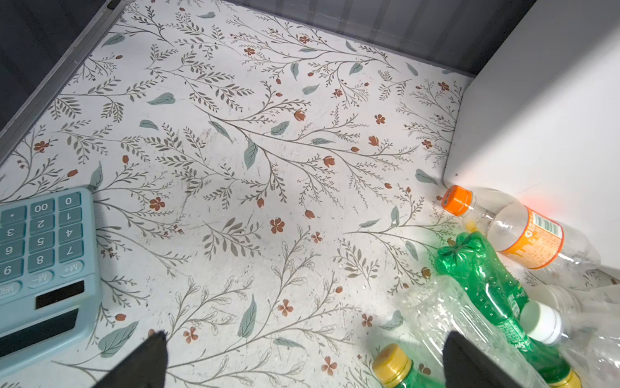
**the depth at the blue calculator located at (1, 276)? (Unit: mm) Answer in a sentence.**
In this image, the depth of the blue calculator located at (1, 276) is roughly 217mm.

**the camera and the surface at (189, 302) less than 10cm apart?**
no

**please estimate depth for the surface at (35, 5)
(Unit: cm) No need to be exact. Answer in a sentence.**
The camera sees the surface at (35, 5) at a depth of 34cm.

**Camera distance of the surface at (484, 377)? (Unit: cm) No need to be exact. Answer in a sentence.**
The surface at (484, 377) has a depth from the camera of 8cm.

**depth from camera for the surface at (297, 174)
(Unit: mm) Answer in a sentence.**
The distance between the lens and the surface at (297, 174) is 337mm.

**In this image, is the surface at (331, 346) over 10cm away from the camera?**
yes

